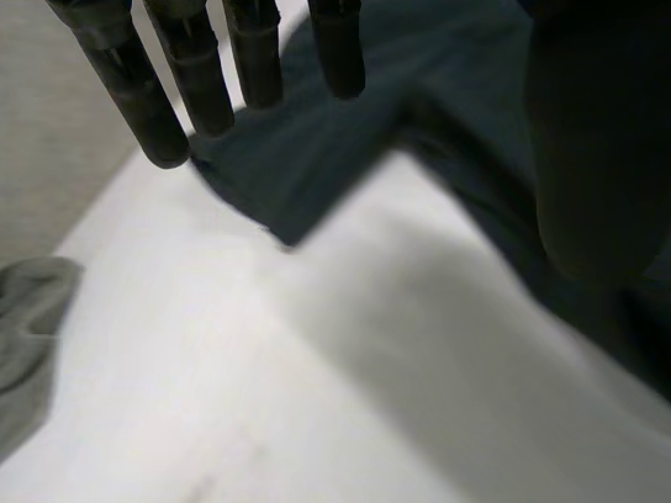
What depth does the camera see pixel (218, 213) at?
A) 24 cm
B) 44 cm
C) 80 cm
-> B
How far from pixel (558, 462) is pixel (292, 333)?
A) 10 cm
B) 16 cm
C) 24 cm
-> B
Which of pixel (114, 122) or pixel (558, 462) is the shorter distance from the camera?
A) pixel (114, 122)
B) pixel (558, 462)
-> B
is pixel (474, 323) behind pixel (635, 458) depth-wise
A) No
B) Yes
-> B
